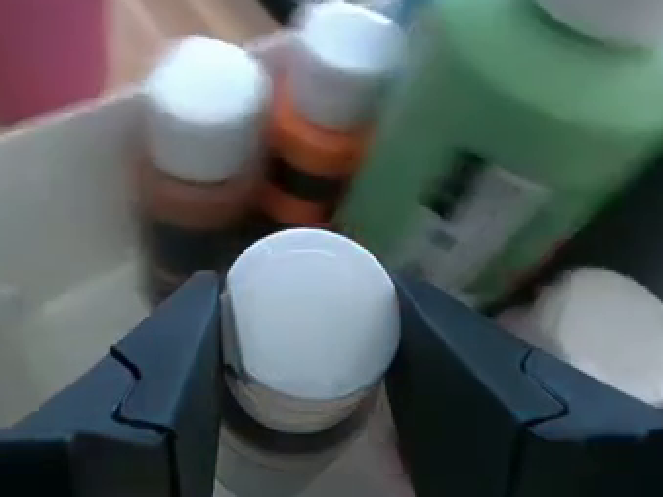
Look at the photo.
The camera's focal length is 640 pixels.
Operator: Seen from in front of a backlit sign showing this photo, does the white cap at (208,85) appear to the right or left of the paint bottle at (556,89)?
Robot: left
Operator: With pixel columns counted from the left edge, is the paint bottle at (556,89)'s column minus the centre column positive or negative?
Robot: positive
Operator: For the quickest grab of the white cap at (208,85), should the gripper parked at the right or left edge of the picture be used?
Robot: left
